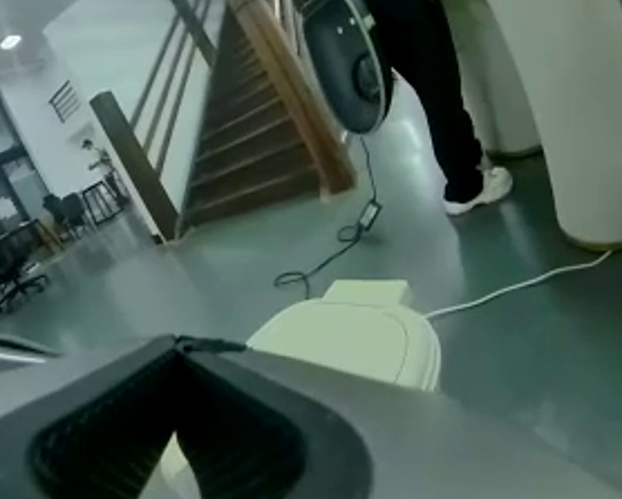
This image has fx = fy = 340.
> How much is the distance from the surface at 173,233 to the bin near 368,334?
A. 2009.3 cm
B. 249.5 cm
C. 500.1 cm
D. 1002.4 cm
B
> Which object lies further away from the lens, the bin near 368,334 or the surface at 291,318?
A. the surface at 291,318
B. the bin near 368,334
A
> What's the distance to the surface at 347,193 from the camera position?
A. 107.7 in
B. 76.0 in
B
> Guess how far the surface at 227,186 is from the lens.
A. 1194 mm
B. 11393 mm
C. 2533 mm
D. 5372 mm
C
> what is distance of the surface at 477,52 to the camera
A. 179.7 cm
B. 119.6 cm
B
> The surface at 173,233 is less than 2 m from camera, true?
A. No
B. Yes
A
